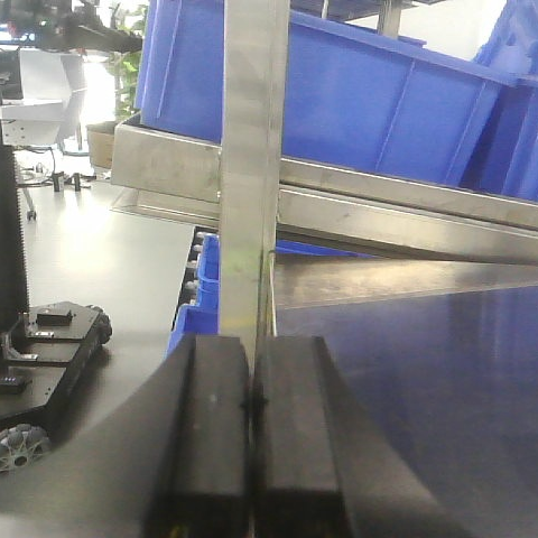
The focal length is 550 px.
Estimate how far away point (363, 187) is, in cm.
64.5
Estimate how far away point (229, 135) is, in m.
0.567
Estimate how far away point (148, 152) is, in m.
0.620
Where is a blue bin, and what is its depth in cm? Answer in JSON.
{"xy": [377, 103], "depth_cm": 68.3}
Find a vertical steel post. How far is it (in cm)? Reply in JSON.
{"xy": [254, 22], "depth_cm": 53.1}
